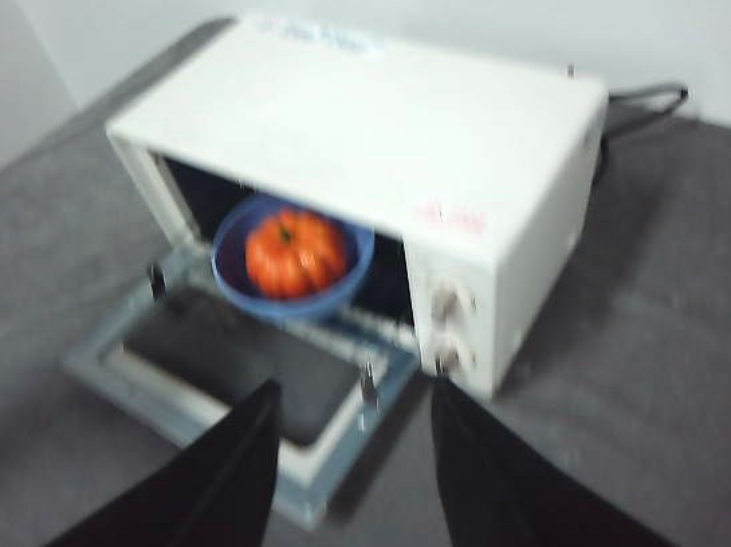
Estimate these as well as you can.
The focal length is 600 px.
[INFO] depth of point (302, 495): 0.452 m
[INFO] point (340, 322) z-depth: 0.545 m
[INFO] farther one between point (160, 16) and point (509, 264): Point (160, 16)
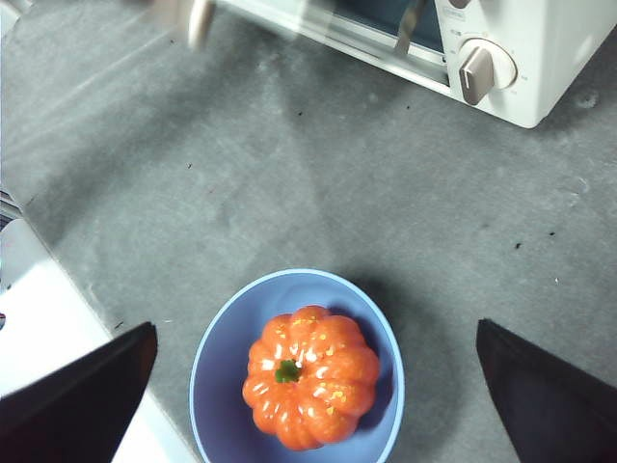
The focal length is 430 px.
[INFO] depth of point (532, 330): 0.264 m
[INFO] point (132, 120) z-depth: 0.477 m
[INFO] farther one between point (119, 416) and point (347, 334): Point (347, 334)
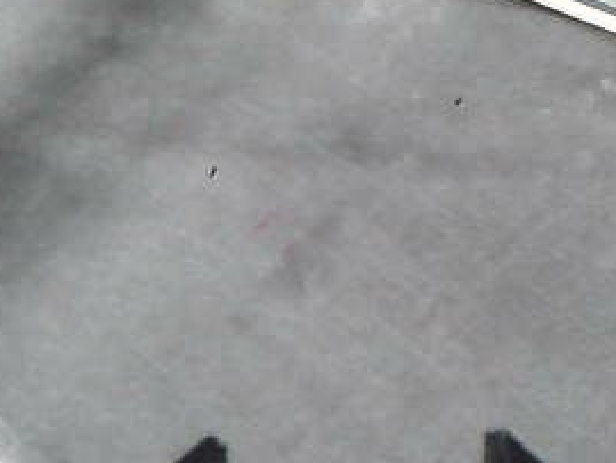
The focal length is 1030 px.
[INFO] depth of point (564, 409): 0.384 m
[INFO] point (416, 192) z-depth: 0.460 m
